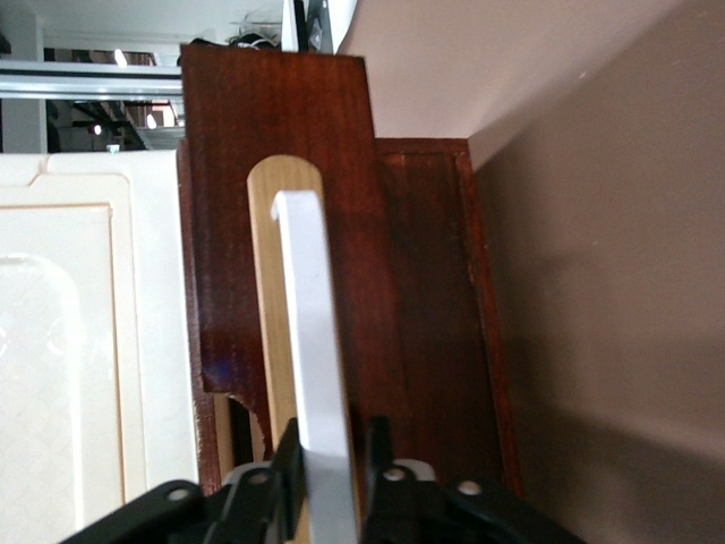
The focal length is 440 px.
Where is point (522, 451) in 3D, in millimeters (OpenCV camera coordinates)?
(106, 117, 295)

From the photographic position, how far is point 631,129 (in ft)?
0.61

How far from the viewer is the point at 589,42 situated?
20.4cm

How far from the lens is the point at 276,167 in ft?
0.55

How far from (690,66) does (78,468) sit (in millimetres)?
348

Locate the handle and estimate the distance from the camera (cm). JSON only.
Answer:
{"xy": [312, 341], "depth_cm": 13.6}

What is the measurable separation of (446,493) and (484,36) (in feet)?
0.93

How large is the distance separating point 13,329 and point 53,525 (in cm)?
11.1

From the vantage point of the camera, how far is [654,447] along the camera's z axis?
19.3cm

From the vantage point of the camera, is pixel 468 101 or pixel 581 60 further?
pixel 468 101

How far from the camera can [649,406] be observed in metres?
0.19

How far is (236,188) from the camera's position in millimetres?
171

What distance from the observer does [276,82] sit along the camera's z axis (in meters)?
0.18

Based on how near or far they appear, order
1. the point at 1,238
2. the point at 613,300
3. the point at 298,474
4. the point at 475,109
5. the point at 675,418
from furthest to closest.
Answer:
the point at 475,109, the point at 1,238, the point at 613,300, the point at 675,418, the point at 298,474

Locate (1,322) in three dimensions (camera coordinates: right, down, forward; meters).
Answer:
(-0.207, 0.025, 0.249)

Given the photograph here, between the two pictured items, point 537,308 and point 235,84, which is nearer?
point 235,84

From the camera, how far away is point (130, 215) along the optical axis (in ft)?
0.88

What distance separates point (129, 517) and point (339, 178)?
13.3 centimetres

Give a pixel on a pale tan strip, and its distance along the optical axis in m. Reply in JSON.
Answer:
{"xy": [270, 307], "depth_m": 0.157}
